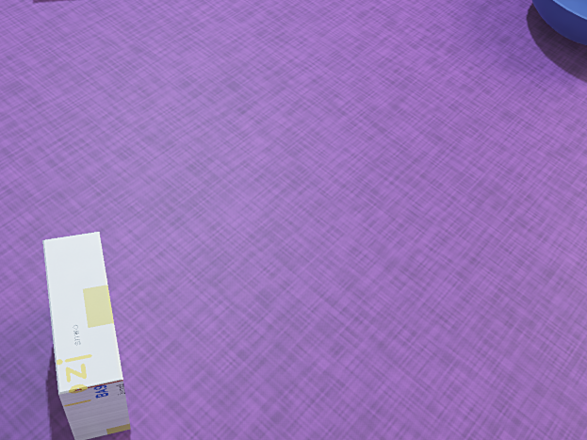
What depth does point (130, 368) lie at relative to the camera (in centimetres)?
38.5

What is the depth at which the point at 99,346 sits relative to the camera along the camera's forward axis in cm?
32.0

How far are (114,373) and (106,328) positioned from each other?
2.4 cm

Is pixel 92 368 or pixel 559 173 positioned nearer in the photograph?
pixel 92 368

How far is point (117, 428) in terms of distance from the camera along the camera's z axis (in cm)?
35.8

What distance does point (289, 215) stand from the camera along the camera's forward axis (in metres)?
0.468

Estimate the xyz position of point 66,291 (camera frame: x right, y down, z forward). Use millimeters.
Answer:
(-114, 36, 335)

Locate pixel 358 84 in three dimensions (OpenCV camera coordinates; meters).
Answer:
(0.054, -0.114, 0.561)

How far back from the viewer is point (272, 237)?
454 mm

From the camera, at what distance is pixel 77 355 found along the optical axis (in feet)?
1.037

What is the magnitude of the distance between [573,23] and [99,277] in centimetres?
47.3

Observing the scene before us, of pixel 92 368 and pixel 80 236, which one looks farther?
pixel 80 236

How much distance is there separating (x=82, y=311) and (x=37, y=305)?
0.284ft

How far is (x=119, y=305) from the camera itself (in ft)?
1.339

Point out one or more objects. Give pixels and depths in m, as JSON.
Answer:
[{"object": "box", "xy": [85, 337], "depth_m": 0.322}]

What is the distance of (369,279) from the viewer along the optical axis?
17.53 inches

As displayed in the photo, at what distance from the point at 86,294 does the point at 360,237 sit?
0.656 feet

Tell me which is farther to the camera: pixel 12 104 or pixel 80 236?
pixel 12 104
